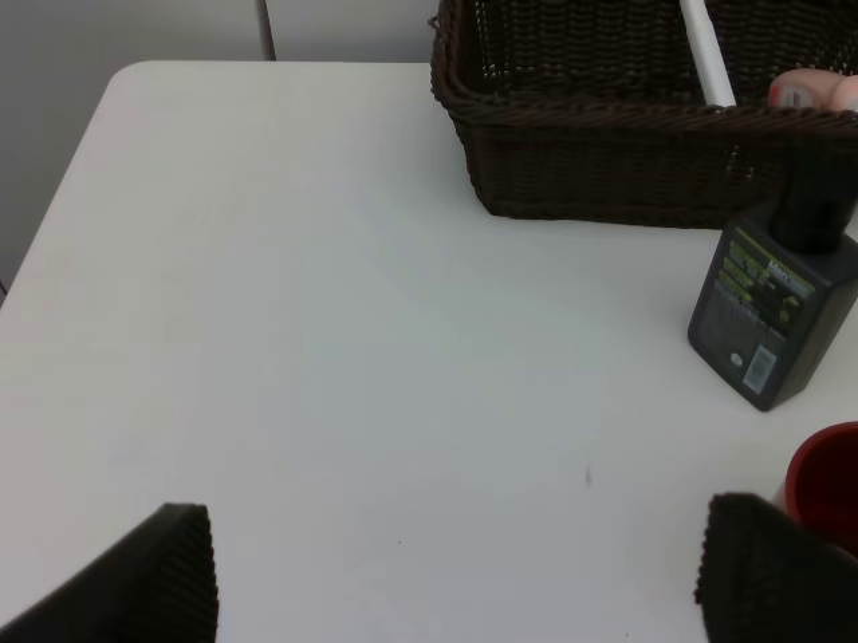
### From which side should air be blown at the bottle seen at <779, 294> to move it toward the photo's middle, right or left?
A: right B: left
A: right

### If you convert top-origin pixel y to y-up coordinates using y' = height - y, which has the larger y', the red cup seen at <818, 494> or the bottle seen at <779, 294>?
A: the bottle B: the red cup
A: the bottle

